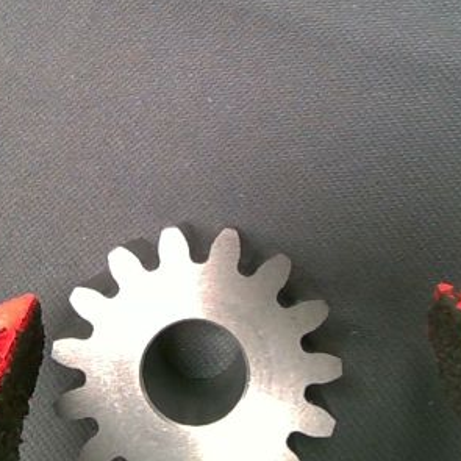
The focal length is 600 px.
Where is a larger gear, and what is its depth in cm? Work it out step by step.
Position in the image: (194, 458)
Opposite edges: (84, 384), (339, 361)
Size in the image = sqrt((339 - 84)^2 + (384 - 361)^2) = 256 px
True size: about 3.9 cm
Distance = focal length * true size / size in the image = 600 * 3.9 / 256 = 9.1 cm
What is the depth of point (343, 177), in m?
0.115
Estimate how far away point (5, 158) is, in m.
0.119
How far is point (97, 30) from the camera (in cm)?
12.0
